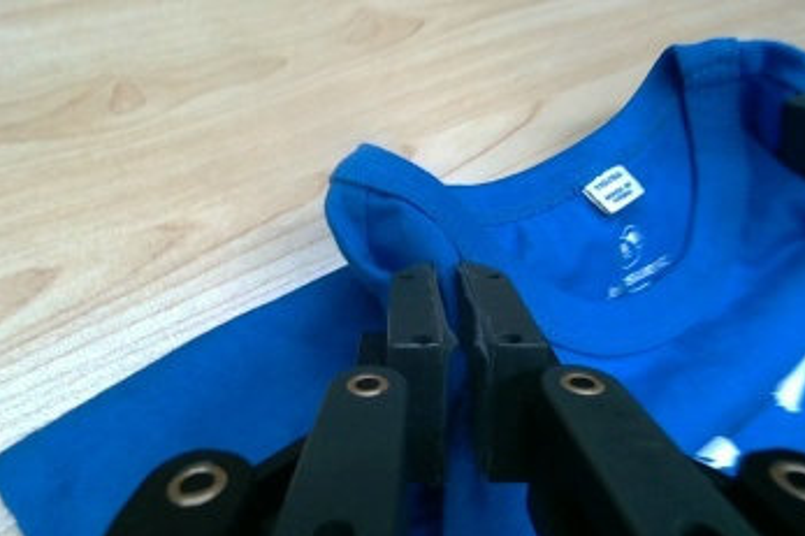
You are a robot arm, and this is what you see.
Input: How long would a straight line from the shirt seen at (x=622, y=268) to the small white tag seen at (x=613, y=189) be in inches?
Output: Approx. 1 inch.
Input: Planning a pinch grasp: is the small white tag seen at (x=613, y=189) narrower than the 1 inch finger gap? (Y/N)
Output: Y.
